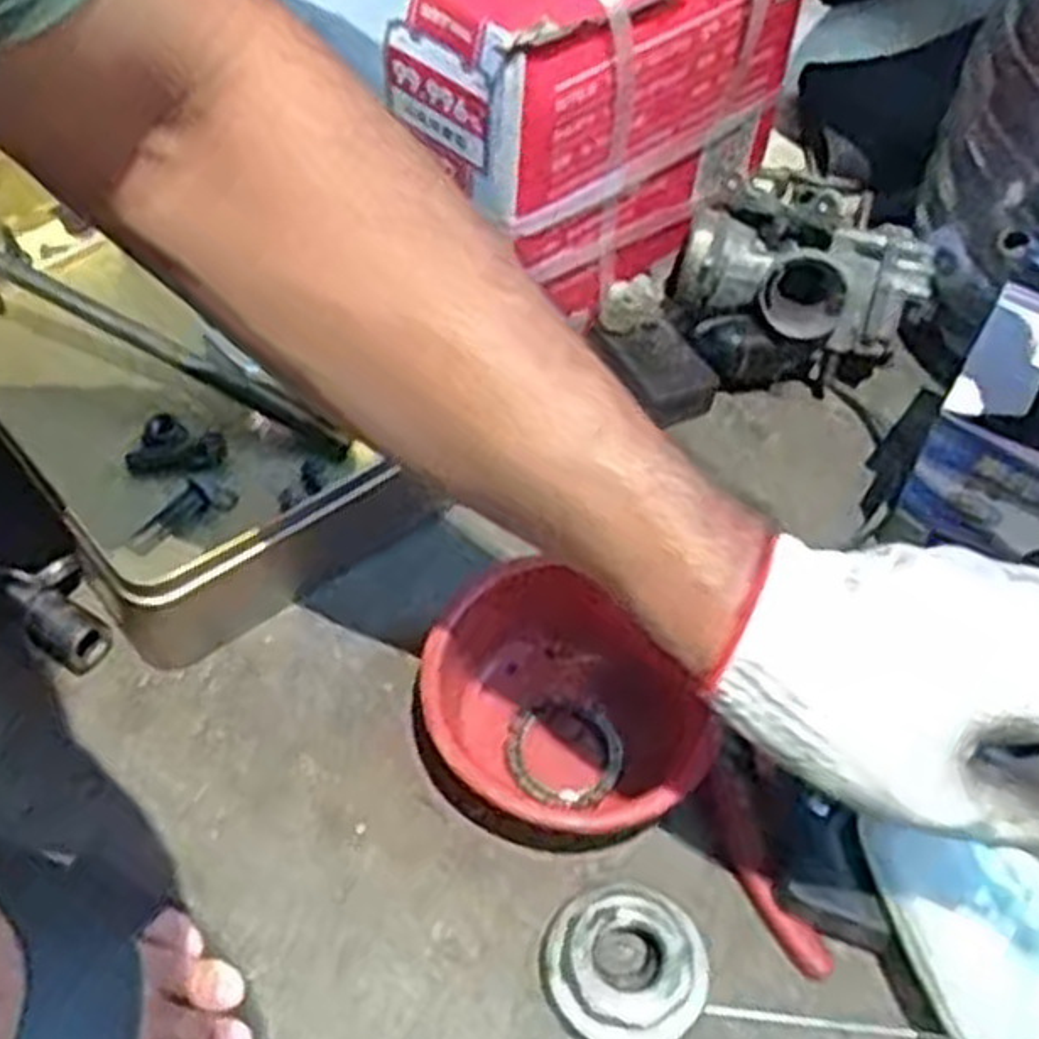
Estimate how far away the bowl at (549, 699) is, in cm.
53.1
